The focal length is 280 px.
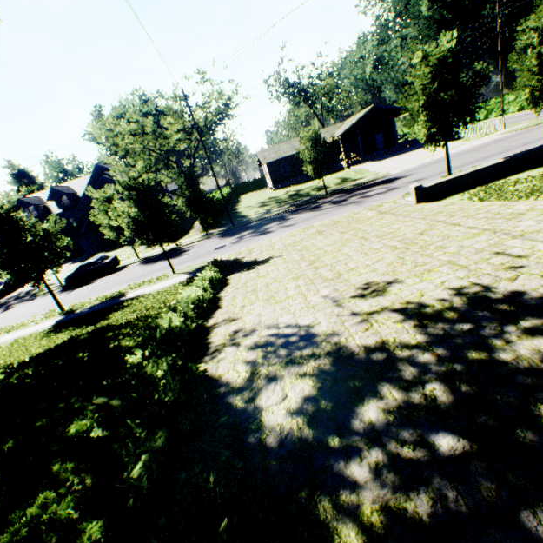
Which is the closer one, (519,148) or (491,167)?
(491,167)

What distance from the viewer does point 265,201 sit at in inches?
1341

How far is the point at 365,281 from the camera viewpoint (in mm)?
6384

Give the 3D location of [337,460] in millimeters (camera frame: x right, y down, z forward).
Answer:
(657, 1878, 2774)

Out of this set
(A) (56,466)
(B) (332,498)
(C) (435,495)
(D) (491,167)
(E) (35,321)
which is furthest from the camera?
(E) (35,321)

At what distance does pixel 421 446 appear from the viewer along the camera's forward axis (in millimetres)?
2642

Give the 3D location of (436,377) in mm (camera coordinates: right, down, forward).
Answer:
(1945, 1246, 3280)

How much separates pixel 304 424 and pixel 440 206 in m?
11.4

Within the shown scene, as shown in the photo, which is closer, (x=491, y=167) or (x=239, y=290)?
(x=239, y=290)

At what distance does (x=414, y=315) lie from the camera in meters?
4.44

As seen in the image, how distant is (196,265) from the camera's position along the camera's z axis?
16.6 metres

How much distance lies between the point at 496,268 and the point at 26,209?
55748 millimetres

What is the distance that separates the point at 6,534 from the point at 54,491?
0.42 metres

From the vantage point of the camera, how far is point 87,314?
1441 centimetres

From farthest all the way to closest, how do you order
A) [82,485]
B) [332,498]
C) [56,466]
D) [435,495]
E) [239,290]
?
1. [239,290]
2. [56,466]
3. [82,485]
4. [332,498]
5. [435,495]

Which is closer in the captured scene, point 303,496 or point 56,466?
point 303,496

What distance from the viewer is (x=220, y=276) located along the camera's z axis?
1083 cm

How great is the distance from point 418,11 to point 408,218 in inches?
3290

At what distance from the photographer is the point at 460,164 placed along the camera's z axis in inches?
775

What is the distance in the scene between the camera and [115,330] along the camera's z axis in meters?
8.46

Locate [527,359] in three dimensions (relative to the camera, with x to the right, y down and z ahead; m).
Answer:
(2.87, 0.98, 3.12)

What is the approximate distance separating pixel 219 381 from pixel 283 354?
44.0 inches

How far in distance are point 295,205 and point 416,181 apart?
34.7 ft
